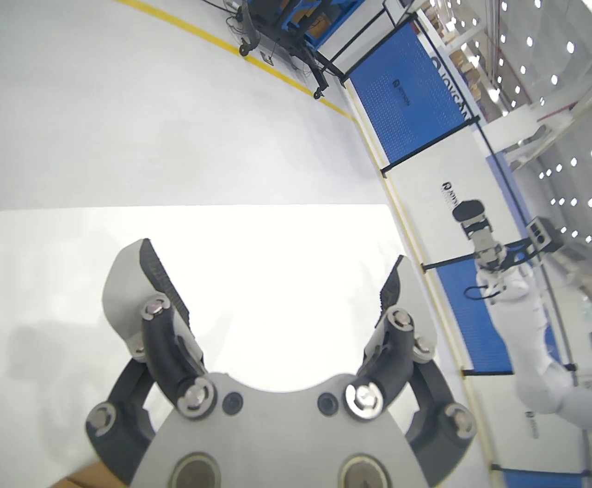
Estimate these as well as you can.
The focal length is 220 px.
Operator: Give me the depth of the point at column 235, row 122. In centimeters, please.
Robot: 132.7 centimeters
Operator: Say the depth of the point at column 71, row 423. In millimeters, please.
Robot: 137 millimeters
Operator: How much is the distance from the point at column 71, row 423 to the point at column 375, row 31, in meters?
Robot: 4.069 meters
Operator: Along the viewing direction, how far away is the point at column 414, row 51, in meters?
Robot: 2.555 meters
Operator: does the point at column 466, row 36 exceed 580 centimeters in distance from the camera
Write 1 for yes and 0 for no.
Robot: 0
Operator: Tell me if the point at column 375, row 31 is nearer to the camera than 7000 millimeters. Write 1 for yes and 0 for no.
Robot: 1
